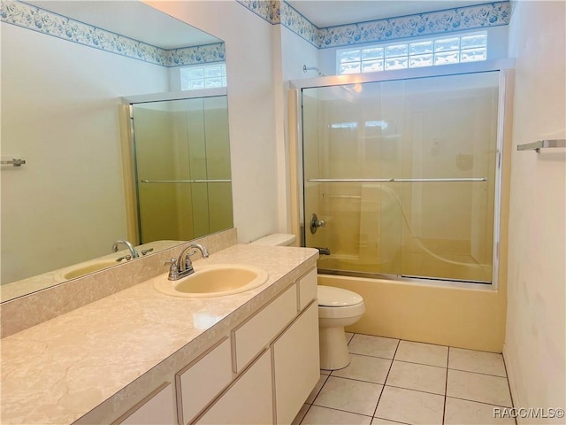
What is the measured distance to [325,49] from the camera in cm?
361

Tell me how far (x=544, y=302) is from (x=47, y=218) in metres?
1.79

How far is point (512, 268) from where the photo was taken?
2336mm

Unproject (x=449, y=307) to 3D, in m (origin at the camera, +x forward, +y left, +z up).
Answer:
(2.72, -1.14, -0.65)

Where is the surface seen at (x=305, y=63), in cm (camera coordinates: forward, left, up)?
(330, -19, 124)

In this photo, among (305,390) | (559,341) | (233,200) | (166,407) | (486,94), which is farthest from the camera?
(486,94)

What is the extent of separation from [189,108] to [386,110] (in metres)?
1.82

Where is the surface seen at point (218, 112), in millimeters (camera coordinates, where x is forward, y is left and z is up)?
(2279, 367, 570)

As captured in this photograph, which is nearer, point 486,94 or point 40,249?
point 40,249

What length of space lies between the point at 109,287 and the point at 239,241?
106cm

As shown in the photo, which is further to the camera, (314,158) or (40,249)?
(314,158)

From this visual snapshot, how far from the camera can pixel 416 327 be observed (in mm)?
2814

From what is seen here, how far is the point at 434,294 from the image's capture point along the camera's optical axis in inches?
108

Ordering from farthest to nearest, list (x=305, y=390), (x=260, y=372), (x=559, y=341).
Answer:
1. (x=305, y=390)
2. (x=260, y=372)
3. (x=559, y=341)

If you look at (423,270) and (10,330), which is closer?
(10,330)

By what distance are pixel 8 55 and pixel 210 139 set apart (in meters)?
1.14

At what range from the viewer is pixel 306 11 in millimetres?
3100

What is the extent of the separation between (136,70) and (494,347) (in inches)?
106

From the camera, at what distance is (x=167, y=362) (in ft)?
3.34

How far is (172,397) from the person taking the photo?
3.47 ft

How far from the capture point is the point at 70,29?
1.41 m

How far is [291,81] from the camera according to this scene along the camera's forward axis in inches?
117

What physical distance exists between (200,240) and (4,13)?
1.24 metres
